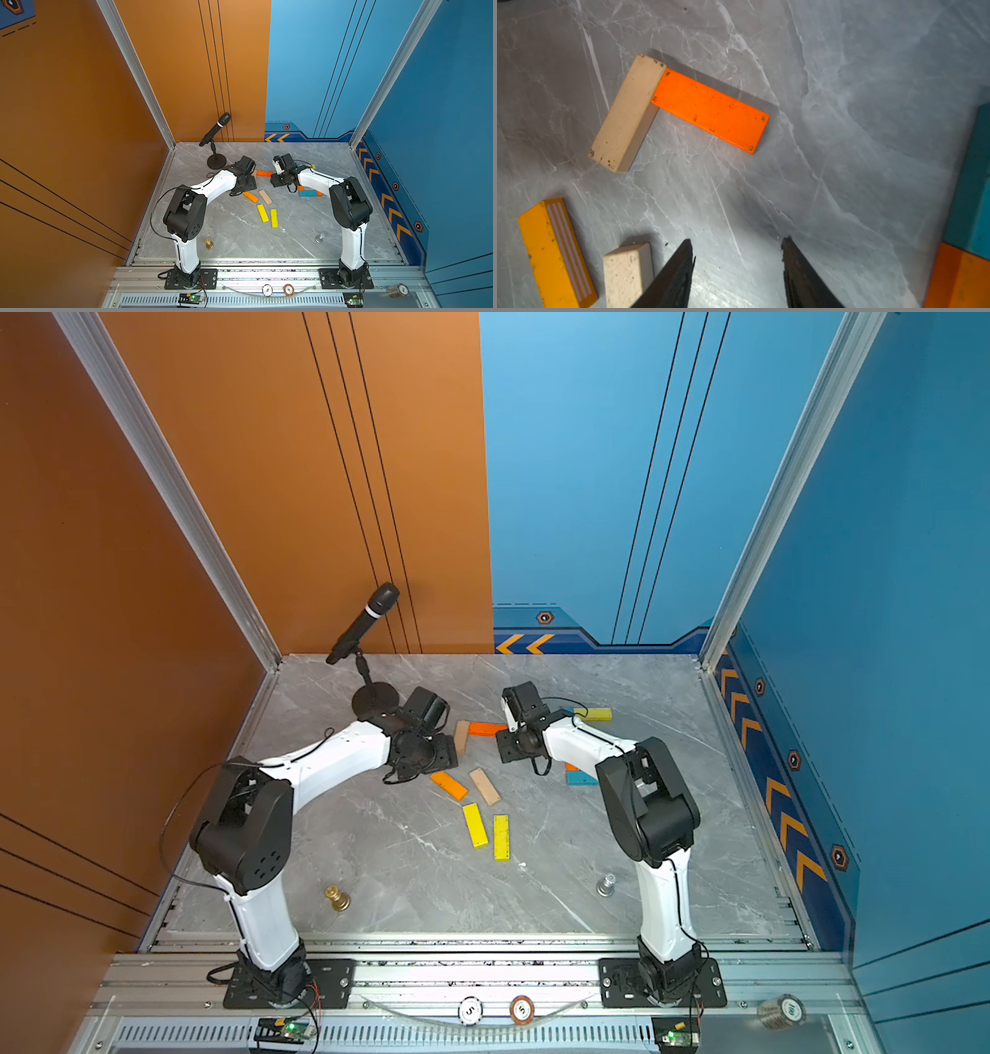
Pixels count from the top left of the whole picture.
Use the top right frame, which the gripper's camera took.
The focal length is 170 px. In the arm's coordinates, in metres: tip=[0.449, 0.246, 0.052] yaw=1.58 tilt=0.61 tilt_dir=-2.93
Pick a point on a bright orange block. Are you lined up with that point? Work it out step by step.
Bright orange block: at (710, 109)
Going straight down, the gripper lands at: (746, 229)
Offset right in the image ≈ -0.025 m
Offset up in the image ≈ 0.082 m
Image right, in the arm's axes = (cos(yaw), sin(yaw)) = (cos(1.58), sin(1.58)) = (-0.009, 1.000)
Image up, in the arm's axes = (-sin(yaw), cos(yaw)) = (-1.000, -0.009)
Move = offset right * image right + offset up * image up = -0.025 * (-0.009, 1.000) + 0.082 * (-1.000, -0.009) = (-0.082, -0.026) m
Target = tip + move = (0.449, 0.246) + (-0.082, -0.026) = (0.367, 0.220) m
Length of the move = sqrt((-0.082)^2 + (-0.026)^2) = 0.086 m
Lined up (within 0.02 m)? 0.086 >= 0.02, so no
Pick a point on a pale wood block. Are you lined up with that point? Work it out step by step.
Pale wood block: at (628, 111)
Going straight down, the gripper lands at: (746, 229)
Offset right in the image ≈ -0.092 m
Offset up in the image ≈ 0.083 m
Image right, in the arm's axes = (cos(yaw), sin(yaw)) = (cos(1.58), sin(1.58)) = (-0.009, 1.000)
Image up, in the arm's axes = (-sin(yaw), cos(yaw)) = (-1.000, -0.009)
Move = offset right * image right + offset up * image up = -0.092 * (-0.009, 1.000) + 0.083 * (-1.000, -0.009) = (-0.082, -0.093) m
Target = tip + move = (0.449, 0.246) + (-0.082, -0.093) = (0.367, 0.153) m
Length of the move = sqrt((-0.082)^2 + (-0.093)^2) = 0.124 m
Lined up (within 0.02 m)? 0.124 >= 0.02, so no
